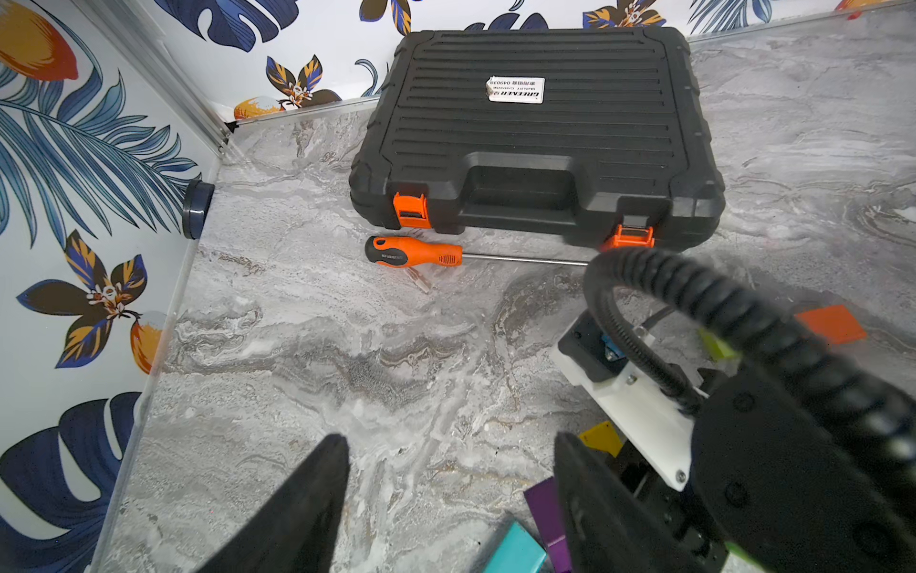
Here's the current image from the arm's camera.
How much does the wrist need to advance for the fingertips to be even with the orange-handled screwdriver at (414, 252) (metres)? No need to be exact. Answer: About 0.26m
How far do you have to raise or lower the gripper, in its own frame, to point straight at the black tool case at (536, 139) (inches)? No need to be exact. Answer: Up: 2in
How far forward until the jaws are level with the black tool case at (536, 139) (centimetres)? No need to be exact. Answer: About 29cm
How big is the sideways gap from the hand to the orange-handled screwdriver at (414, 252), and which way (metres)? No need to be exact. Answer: Left: 0.04m
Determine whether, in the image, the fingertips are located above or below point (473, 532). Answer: Above
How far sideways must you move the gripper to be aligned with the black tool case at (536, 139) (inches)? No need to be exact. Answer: Right: 4in
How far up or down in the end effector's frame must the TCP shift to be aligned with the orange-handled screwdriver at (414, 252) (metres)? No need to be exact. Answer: Down: 0.05m
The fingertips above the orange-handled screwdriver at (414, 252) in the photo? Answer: No
